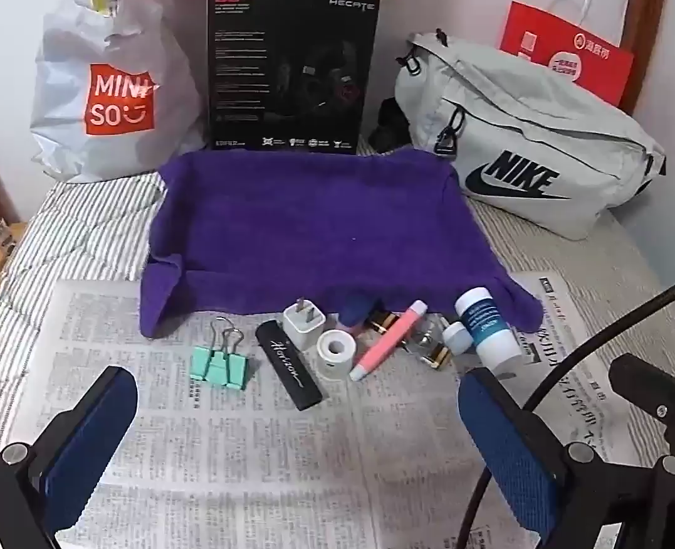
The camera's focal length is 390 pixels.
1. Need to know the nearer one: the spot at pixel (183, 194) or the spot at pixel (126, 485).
the spot at pixel (126, 485)
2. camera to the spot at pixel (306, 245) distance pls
38.9 centimeters
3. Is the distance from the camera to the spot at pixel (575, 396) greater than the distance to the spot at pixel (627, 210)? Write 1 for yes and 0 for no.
0
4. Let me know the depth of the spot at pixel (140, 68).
31.9 centimeters
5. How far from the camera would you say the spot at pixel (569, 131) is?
41.5 centimeters
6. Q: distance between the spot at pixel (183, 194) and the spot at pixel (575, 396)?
45.1 centimeters
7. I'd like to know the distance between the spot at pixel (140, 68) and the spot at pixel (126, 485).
38.3 centimeters
